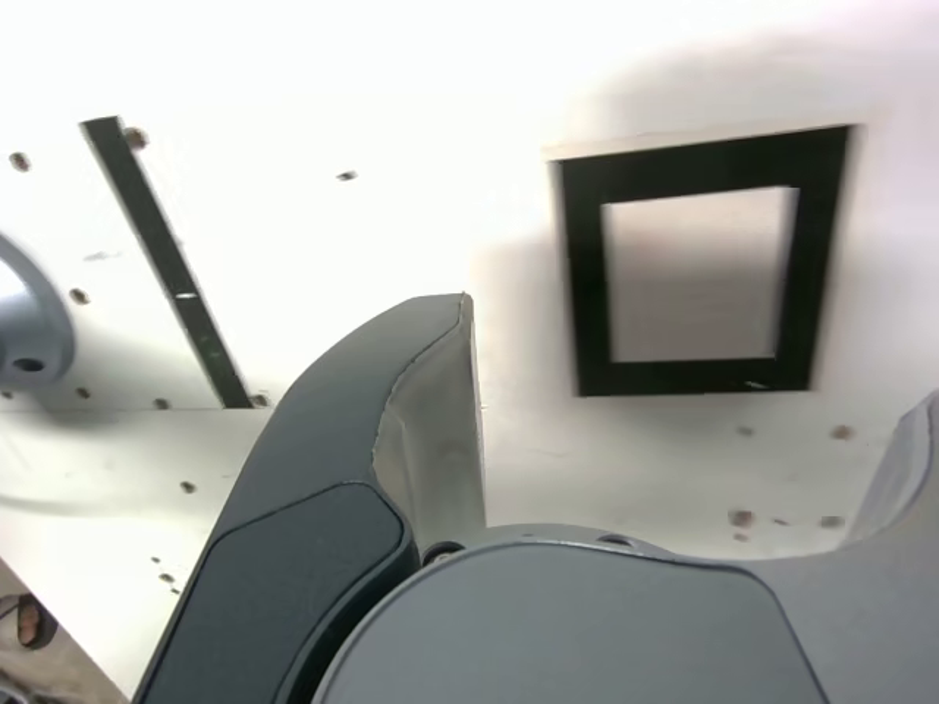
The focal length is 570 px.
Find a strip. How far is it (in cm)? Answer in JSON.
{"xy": [163, 250], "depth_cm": 26.2}
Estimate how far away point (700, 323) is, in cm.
23.0
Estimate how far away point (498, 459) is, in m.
0.29
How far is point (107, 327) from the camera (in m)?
0.30
